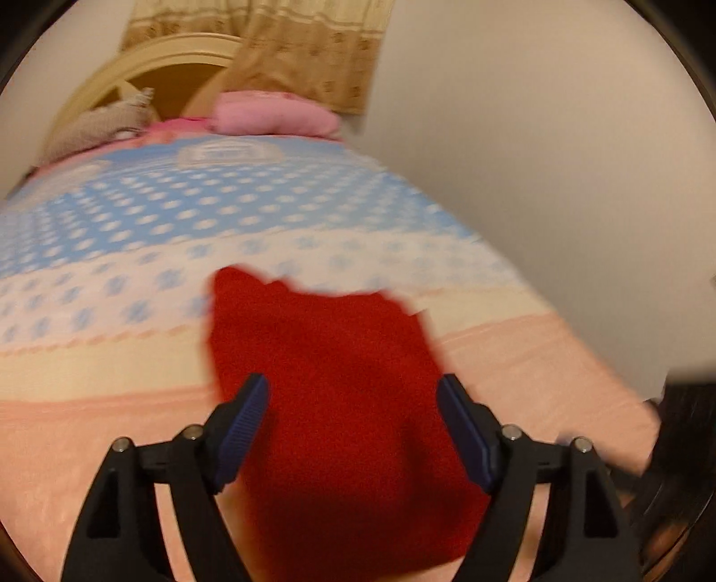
Q: Guess how far the spot at pixel [446, 116] is from the lens. A rough figure will do. Spell it out.
A: One hundred nineteen centimetres.
Q: Say the depth of the white wall at pixel [537, 156]. A rough figure will do. Spell it out.
A: Eighty-seven centimetres.
Q: Quick one: the pink pillow at pixel [273, 114] or the small red garment at pixel [331, 381], which is farther out from the camera?
A: The pink pillow.
Q: The spot at pixel [317, 326] nearer to the lens than the spot at pixel [411, 291]?
A: Yes.
Q: What's the distance to the spot at pixel [458, 367] from the camera position? A rough figure will do. Spell it out.
A: Twenty-eight centimetres.
Q: Depth to the spot at pixel [382, 271], please. A rough figure will do. Spell it out.
A: Thirty-seven centimetres.
